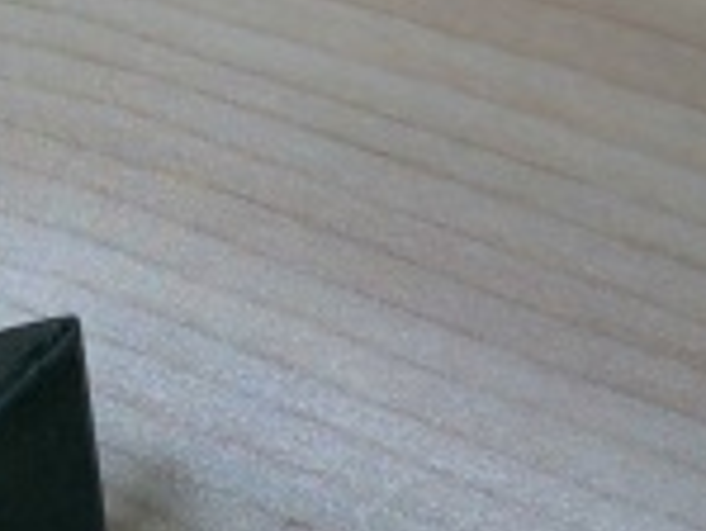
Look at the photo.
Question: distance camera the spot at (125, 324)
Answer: 11.5cm.

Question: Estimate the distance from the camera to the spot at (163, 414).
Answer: 11.0cm.

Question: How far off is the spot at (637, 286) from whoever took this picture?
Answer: 11.0cm.

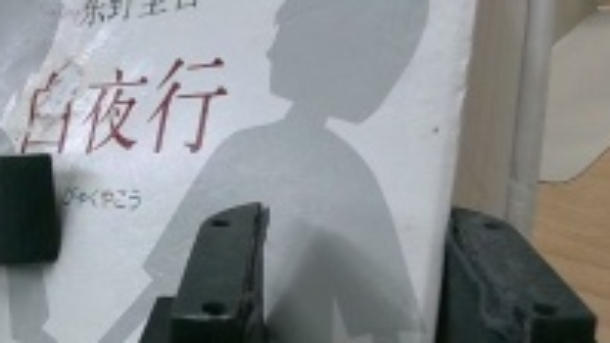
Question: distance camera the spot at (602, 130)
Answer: 28.0cm.

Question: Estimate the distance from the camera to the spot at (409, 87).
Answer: 9.8cm.

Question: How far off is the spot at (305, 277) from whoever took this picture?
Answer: 9.7cm.

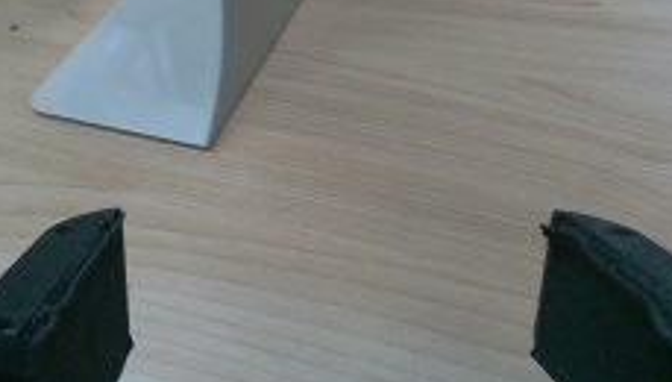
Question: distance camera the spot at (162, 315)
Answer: 18.6cm.

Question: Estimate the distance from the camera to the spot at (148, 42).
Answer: 26.9cm.

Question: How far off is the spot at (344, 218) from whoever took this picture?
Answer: 20.8cm.

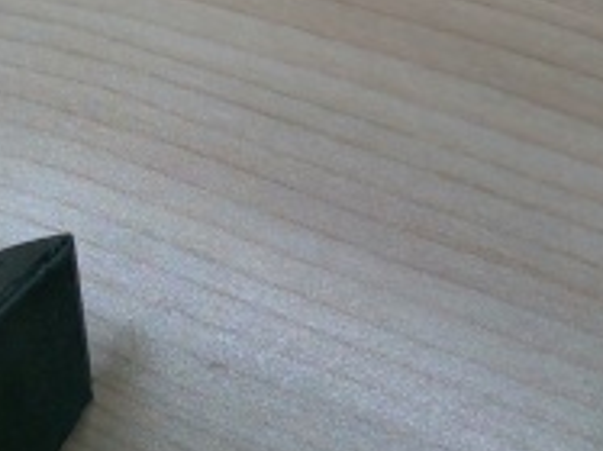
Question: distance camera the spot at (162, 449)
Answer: 10.0cm.

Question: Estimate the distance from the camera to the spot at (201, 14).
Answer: 13.1cm.

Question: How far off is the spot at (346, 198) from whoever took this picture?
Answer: 11.4cm.

